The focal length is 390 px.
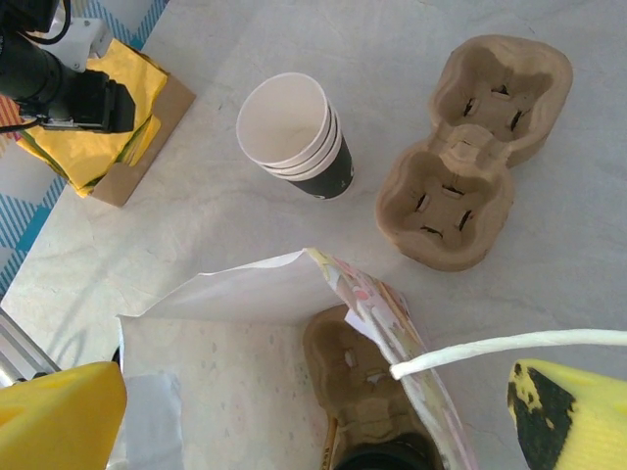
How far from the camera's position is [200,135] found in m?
0.56

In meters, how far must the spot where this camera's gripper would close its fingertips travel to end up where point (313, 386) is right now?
0.30

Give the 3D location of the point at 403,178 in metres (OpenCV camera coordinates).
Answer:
(0.086, -0.053, 0.352)

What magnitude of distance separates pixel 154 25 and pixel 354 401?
731 mm

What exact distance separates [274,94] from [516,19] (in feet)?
0.97

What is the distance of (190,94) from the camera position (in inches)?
22.45

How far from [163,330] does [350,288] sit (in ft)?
0.40

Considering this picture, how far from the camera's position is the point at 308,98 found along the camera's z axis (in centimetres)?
36.2

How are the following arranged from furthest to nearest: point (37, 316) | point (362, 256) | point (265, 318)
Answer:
1. point (37, 316)
2. point (362, 256)
3. point (265, 318)

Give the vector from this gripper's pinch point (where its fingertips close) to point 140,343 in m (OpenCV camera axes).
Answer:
(-0.092, 0.022, 0.113)

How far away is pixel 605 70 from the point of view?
38.4cm

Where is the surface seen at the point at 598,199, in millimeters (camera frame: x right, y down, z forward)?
(273, -35, 361)

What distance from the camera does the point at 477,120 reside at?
0.38 meters

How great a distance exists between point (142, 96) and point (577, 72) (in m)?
0.53

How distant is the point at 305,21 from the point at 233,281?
47.5 centimetres

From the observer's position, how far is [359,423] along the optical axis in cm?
35.1

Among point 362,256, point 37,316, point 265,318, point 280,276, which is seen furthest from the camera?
point 37,316

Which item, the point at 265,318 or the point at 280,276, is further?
the point at 265,318

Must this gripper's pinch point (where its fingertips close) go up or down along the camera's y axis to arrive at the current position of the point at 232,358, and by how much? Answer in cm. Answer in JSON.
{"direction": "down", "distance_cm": 5.6}

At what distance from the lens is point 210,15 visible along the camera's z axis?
61.3 cm

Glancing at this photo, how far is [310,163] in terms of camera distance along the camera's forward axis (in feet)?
1.12

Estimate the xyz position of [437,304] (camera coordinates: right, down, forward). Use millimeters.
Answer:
(130, 69, 390)

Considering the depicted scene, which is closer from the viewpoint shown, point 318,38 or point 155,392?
point 155,392

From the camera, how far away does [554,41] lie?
1.341ft

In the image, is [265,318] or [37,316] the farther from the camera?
[37,316]

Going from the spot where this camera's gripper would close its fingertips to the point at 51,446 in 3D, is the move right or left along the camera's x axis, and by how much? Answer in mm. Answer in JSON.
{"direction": "left", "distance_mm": 48}

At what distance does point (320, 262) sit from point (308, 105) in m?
0.26
